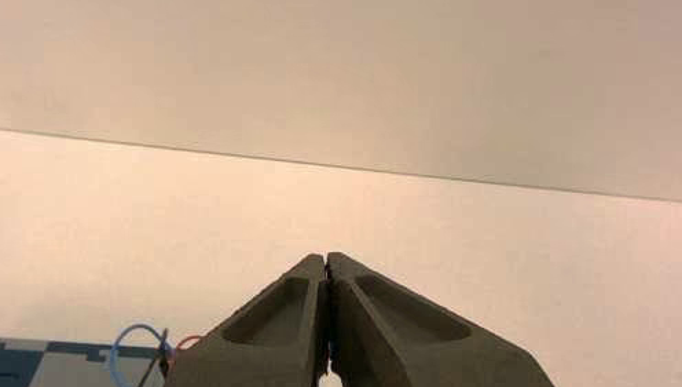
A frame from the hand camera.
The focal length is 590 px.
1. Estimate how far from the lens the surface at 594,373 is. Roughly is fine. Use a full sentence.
The camera is separated from the surface at 594,373 by 51 cm.
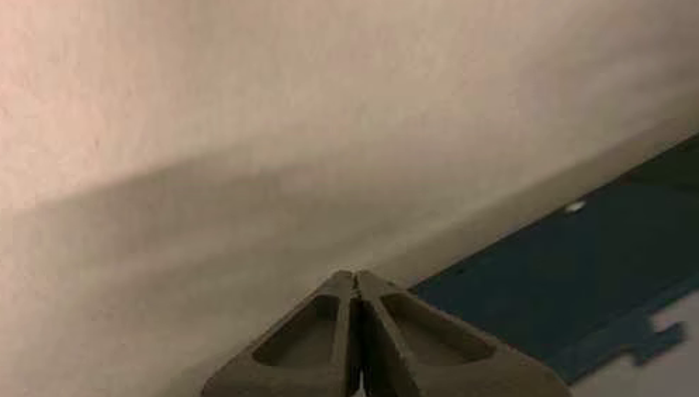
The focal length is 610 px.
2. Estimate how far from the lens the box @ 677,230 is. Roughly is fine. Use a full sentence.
The camera is separated from the box @ 677,230 by 18 cm.
